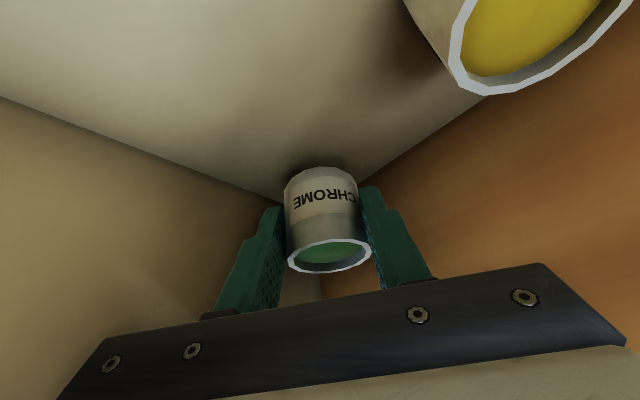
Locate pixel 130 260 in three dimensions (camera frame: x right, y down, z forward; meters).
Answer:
(-0.081, 0.026, 0.114)

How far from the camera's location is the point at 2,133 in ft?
0.346

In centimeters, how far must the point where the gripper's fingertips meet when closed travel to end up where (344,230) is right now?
3.1

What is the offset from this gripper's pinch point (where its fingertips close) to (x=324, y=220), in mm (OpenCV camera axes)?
(0, 3, -27)

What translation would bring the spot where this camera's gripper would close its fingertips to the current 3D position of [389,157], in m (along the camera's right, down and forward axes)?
(0.042, -0.034, 0.017)

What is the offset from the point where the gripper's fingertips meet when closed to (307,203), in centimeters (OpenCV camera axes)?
(-0.8, -0.5, -2.0)

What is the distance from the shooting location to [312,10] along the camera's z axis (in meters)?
0.098

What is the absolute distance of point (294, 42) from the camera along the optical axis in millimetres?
107

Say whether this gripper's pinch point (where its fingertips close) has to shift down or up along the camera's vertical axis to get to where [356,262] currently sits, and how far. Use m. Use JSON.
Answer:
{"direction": "down", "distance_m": 0.028}

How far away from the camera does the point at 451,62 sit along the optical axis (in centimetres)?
7.3

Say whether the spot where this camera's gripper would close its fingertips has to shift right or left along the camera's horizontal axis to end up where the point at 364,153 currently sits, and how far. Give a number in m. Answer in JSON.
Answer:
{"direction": "right", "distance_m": 0.025}

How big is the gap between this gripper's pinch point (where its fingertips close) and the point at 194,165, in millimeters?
79

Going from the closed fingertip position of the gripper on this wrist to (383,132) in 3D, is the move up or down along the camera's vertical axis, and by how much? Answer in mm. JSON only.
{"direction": "up", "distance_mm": 45}

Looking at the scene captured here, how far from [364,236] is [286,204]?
46mm

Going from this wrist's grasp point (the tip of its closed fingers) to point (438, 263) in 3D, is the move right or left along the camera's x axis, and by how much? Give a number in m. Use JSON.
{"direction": "right", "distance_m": 0.056}

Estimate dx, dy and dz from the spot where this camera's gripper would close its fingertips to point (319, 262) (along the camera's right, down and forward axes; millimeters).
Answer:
(-2, 29, 2)

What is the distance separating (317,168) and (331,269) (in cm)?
5.8

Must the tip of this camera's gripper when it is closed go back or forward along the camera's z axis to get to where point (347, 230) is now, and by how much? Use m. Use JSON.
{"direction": "back", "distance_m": 0.028}

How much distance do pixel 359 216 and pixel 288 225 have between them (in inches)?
1.44

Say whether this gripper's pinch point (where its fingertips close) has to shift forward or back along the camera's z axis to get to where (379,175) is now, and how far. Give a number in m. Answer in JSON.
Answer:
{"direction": "forward", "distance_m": 0.025}
